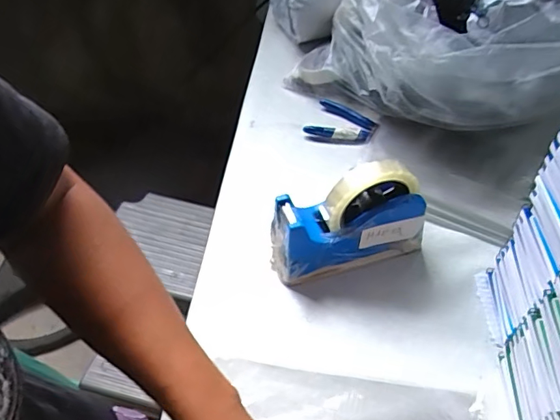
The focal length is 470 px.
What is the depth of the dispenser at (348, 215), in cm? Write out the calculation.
Edge pixels: (271, 247), (425, 202)
True size ≈ 16.5 cm
Size in pixels = sqrt((425 - 271)^2 + (247 - 202)^2) = 160 px
Depth = focal length * true size / size in pixels = 470 * 16.5 / 160 = 48.5 cm
